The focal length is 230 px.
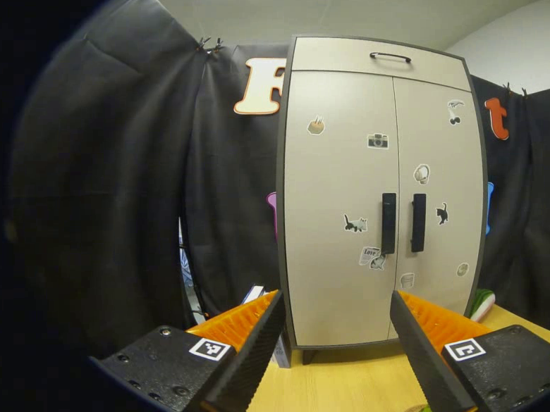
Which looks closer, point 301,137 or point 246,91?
point 301,137

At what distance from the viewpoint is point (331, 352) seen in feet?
1.901

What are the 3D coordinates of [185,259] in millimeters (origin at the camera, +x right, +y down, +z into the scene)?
(-383, 247, 868)

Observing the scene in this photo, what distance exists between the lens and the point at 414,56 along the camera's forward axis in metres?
0.387

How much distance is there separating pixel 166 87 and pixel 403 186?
0.829m

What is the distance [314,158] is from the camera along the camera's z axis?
0.438 metres

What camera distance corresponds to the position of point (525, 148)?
497 mm

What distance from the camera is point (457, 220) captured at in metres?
0.392

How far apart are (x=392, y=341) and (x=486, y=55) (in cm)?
232.2

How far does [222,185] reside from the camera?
0.860 meters

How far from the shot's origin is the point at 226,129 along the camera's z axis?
0.839 metres

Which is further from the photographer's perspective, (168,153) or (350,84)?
(168,153)

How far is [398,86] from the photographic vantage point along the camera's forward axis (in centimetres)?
39.5

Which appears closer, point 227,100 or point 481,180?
point 481,180

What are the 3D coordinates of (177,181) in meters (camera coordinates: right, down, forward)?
(-0.370, -0.095, 0.782)

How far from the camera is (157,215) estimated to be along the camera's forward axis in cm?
68.4

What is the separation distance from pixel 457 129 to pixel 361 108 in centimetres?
24.8

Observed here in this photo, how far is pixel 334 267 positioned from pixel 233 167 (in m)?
0.585

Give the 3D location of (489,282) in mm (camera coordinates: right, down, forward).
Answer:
(935, 442, 624)

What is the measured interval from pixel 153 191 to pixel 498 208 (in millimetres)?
1322

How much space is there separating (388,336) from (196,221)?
78.3 cm
